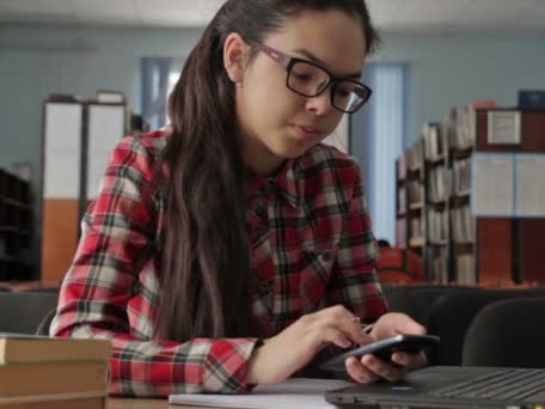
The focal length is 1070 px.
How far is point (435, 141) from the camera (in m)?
10.266
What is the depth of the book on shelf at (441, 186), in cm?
1020.3
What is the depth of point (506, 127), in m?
7.617
